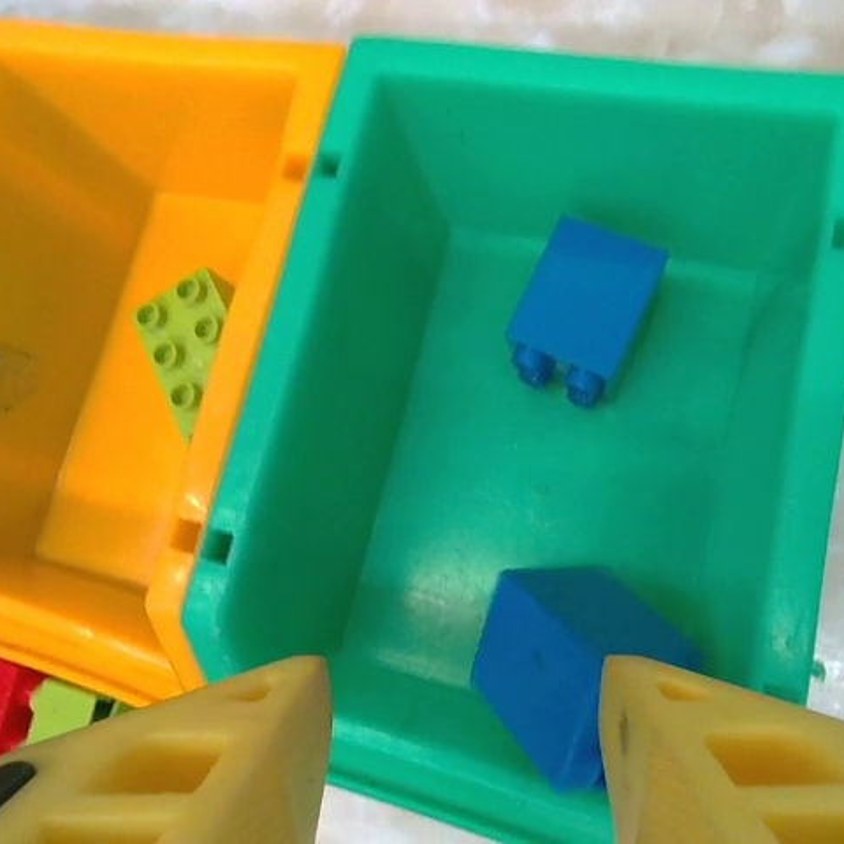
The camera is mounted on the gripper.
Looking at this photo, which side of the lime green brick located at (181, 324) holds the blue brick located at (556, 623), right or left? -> Right.
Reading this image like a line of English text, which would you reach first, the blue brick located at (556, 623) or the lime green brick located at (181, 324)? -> The lime green brick.
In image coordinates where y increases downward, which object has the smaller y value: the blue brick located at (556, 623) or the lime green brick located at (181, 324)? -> The lime green brick.
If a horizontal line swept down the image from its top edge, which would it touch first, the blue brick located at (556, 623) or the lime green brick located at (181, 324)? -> The lime green brick.
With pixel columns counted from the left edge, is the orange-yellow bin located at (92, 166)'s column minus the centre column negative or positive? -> Negative.
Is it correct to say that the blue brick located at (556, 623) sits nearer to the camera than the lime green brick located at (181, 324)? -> Yes.
